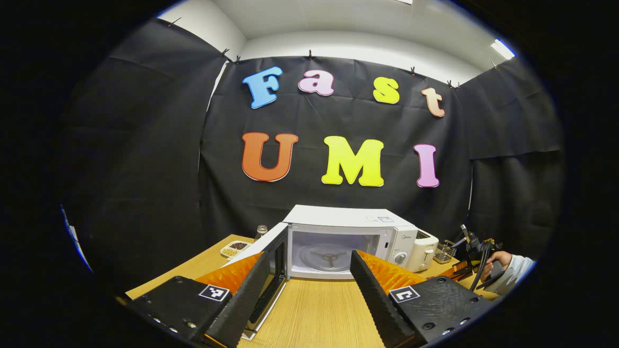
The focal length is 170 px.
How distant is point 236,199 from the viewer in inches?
32.58

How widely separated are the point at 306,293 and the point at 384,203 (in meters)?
0.66

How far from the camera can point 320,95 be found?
0.91 m

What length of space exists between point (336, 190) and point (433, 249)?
56.4 centimetres

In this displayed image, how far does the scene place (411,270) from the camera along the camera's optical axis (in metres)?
0.44

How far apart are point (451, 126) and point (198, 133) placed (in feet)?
5.14

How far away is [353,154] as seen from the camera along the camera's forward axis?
87.5 centimetres

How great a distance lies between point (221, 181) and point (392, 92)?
3.947ft

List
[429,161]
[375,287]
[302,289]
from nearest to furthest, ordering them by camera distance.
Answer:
[375,287] < [302,289] < [429,161]

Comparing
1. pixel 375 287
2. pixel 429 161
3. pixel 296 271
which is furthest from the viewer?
pixel 429 161

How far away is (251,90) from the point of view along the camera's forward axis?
0.89 meters

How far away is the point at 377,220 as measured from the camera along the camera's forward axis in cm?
47.4

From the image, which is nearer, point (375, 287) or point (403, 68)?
point (375, 287)

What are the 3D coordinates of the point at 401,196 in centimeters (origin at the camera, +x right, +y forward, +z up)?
(49.4, 81.6, -13.6)

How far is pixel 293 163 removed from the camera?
2.850ft

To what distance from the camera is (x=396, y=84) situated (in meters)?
0.90

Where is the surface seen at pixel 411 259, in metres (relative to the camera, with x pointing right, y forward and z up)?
(0.352, 0.440, -0.334)

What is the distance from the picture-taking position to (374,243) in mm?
449

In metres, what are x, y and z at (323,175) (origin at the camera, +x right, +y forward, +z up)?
(0.072, 0.867, -0.011)

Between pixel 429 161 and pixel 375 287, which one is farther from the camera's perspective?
pixel 429 161

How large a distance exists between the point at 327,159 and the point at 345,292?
2.266 ft

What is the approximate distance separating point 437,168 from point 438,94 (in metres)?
0.65
